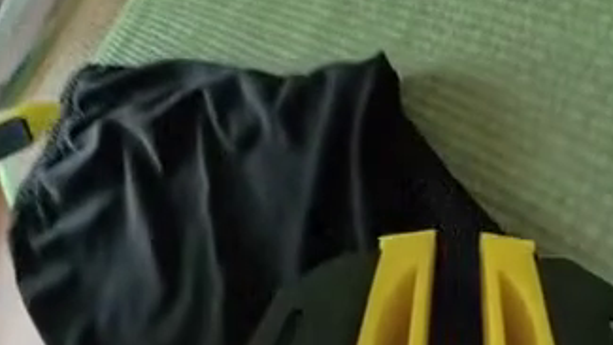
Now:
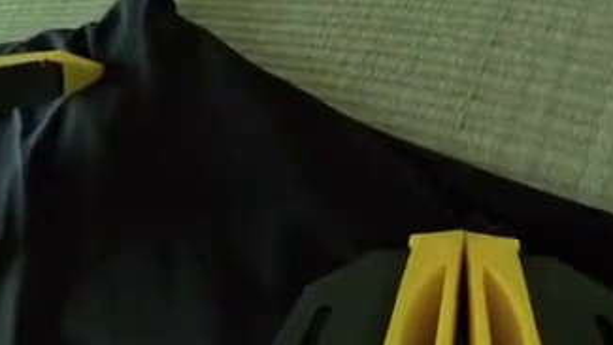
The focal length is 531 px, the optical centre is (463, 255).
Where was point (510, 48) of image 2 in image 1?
out of view
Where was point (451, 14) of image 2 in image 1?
out of view
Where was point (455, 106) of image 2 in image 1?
out of view
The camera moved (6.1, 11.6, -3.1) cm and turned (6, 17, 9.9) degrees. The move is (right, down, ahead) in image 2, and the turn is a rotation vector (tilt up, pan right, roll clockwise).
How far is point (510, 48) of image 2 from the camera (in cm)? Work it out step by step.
In image 1: out of view, so can't triangulate
Depth by eye ≈ 23.7 cm
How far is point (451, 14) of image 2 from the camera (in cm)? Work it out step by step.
In image 1: out of view, so can't triangulate
Depth by eye ≈ 25.2 cm
